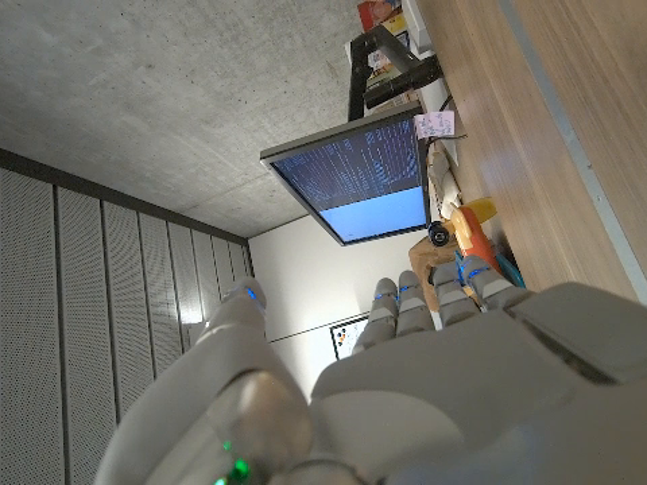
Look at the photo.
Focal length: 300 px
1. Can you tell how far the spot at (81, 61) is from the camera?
105.6 cm
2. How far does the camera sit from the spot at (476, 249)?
57.9 cm
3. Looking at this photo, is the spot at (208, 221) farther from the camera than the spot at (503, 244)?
yes
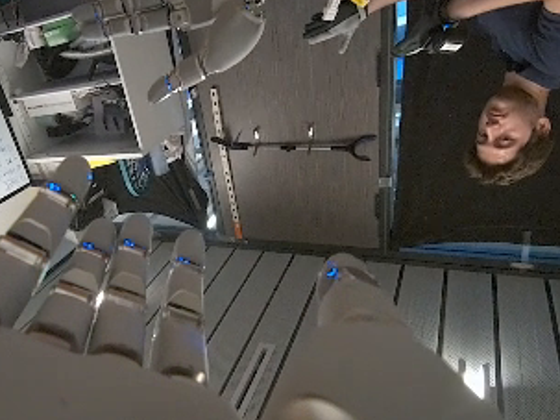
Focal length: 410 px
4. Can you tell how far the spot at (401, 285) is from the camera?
200.7 cm
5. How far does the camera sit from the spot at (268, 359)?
171.3 cm
